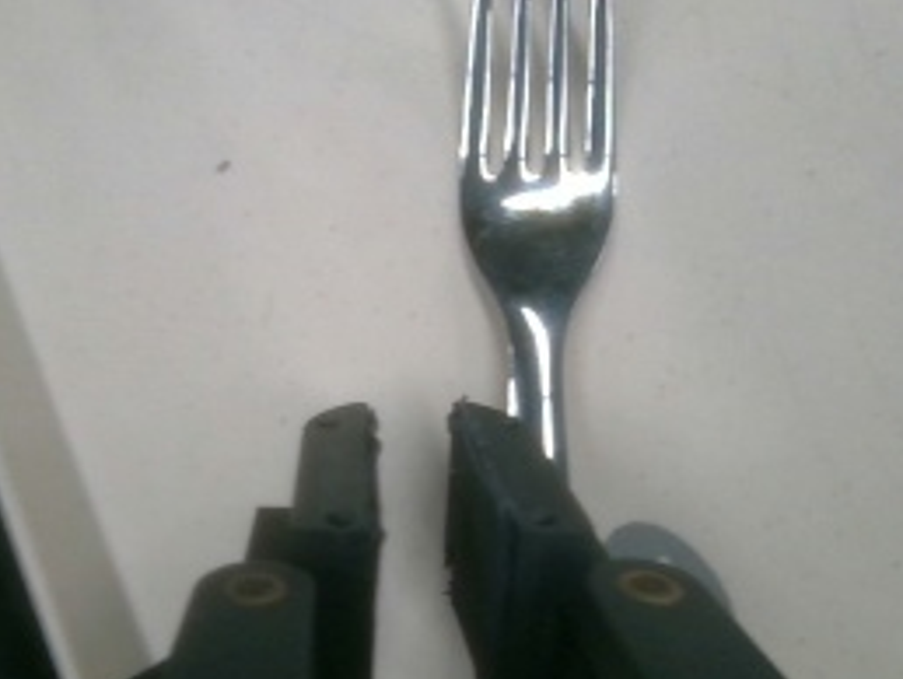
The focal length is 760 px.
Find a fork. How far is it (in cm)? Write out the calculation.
Position in the image: (544, 187)
Endpoints: (463, 229), (607, 229)
Span in pixels = 607 − 463 = 144 px
Physical span ≈ 2.3 cm
Distance = focal length × physical span / span in pixels = 760 × 2.3 / 144 = 12.1 cm
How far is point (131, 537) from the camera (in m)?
0.129
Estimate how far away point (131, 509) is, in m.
0.129
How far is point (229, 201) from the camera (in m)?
0.133
